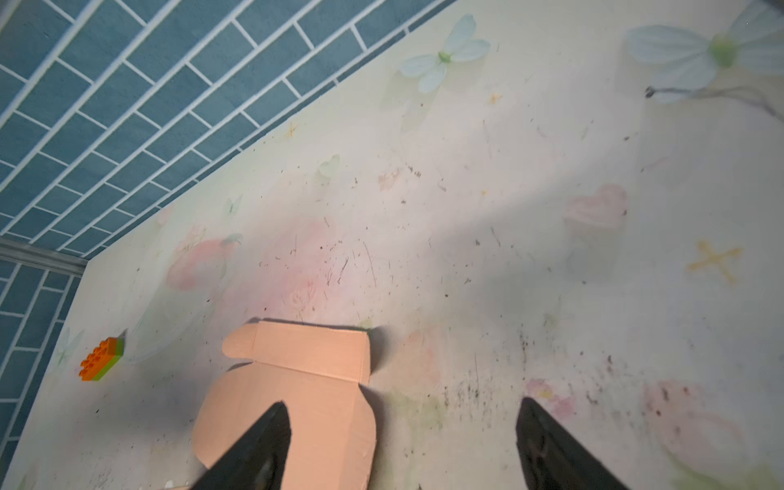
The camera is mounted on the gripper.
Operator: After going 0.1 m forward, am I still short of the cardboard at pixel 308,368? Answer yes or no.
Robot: Yes
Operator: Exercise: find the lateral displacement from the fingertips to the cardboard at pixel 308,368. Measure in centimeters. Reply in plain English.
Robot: The lateral move that lines the hand up with the cardboard at pixel 308,368 is 8.5 cm to the left.
